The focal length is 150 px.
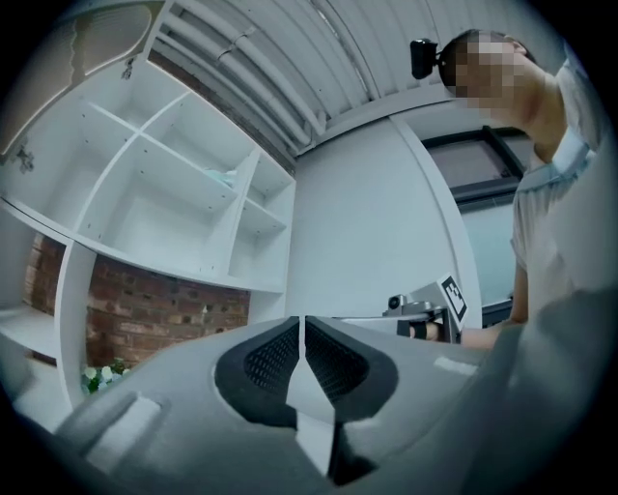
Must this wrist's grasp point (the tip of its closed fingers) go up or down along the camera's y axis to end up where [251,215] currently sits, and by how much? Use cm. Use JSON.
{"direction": "up", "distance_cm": 19.3}

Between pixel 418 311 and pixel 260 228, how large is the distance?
754 millimetres

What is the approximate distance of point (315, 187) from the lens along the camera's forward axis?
4.017 feet

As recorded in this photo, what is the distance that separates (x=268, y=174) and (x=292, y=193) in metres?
0.177

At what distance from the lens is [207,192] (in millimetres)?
485

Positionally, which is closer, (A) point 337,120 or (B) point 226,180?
(B) point 226,180

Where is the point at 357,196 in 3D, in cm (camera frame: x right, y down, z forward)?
(36.1, -34.1, 95.6)

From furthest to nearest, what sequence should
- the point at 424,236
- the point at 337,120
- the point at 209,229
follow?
1. the point at 337,120
2. the point at 424,236
3. the point at 209,229

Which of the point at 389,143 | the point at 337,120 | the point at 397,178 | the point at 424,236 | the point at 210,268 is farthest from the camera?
the point at 337,120

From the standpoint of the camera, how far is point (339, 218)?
981 millimetres

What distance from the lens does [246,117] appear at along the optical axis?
0.990m

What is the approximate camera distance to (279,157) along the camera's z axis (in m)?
1.313

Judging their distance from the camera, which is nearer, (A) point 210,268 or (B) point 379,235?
(A) point 210,268

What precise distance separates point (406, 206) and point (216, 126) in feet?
3.551

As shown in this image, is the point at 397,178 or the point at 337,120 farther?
the point at 337,120

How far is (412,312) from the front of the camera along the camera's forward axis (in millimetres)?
140

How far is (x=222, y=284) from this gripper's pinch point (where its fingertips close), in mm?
406

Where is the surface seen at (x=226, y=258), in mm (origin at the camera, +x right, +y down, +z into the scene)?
(-256, 42, 433)

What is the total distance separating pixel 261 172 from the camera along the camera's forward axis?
766mm

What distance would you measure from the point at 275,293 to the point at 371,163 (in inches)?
43.95

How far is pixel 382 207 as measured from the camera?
831mm

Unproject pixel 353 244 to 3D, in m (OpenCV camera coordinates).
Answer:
(0.293, -0.008, 0.864)

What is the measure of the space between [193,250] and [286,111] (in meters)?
1.199

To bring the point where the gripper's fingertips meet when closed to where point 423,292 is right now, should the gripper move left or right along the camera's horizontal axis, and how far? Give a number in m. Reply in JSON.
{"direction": "right", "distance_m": 0.137}

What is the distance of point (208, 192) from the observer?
1.600ft

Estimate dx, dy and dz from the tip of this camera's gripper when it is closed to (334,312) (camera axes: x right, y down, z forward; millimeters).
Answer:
(157, 336, 677)

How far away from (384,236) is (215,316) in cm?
100.0
